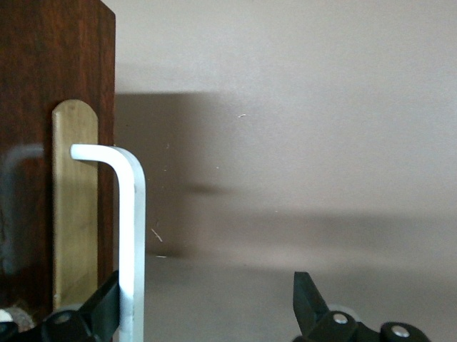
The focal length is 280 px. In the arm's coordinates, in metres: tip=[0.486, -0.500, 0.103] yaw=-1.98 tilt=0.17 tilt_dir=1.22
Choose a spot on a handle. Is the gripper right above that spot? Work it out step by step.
Handle: pixel (131, 235)
Spot straight below the gripper: (239, 225)
Gap right in the picture ≈ -0.029 m
Gap up in the picture ≈ 0.037 m (as if seen from straight overhead; perspective puts the point's pixel below the landing spot)
Picture right, in the arm's axes = (cos(yaw), sin(yaw)) = (cos(-1.98), sin(-1.98)) = (-0.398, -0.917)
Picture up, in the arm's axes = (-sin(yaw), cos(yaw)) = (0.917, -0.398)
Move = gap right * picture right + gap up * picture up = -0.029 * (-0.398, -0.917) + 0.037 * (0.917, -0.398) = (0.045, 0.012) m
Goal = tip + move = (0.486, -0.500) + (0.045, 0.012) = (0.531, -0.488) m
Distance to move = sqrt(0.045^2 + 0.012^2) = 0.047 m
Lined up (within 0.02 m)? 0.047 >= 0.02, so no
